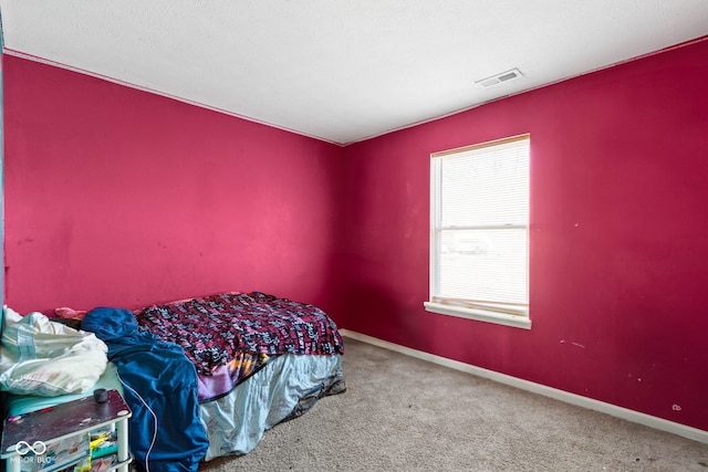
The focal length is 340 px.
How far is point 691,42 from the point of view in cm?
212

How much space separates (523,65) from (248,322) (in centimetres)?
277

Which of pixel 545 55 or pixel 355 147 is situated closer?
pixel 545 55

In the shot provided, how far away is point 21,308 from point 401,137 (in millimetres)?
3537

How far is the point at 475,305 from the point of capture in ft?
10.4

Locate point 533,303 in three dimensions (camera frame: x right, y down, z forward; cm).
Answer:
(149, 56, 280)

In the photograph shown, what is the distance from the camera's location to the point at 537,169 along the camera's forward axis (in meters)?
2.78

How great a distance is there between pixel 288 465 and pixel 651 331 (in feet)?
8.13

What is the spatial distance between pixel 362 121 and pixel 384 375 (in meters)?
2.55

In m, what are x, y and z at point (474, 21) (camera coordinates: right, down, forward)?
(0.69, -1.23, 1.94)

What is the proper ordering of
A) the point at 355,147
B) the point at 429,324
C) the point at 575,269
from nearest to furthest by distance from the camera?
the point at 575,269 < the point at 429,324 < the point at 355,147

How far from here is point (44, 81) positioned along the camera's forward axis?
2.38m

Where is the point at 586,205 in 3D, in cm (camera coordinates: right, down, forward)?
(174, -23, 253)

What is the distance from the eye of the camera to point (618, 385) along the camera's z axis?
94.0 inches

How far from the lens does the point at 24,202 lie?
2316 millimetres

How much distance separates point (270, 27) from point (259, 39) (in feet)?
0.50

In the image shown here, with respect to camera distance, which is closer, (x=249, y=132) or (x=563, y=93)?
(x=563, y=93)

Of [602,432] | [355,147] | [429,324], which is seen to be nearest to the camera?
[602,432]

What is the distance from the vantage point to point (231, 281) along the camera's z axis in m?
3.41

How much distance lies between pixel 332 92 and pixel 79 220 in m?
2.20

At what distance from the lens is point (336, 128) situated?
3.83 m

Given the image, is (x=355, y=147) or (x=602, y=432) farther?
(x=355, y=147)

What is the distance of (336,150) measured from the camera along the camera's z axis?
4391 millimetres
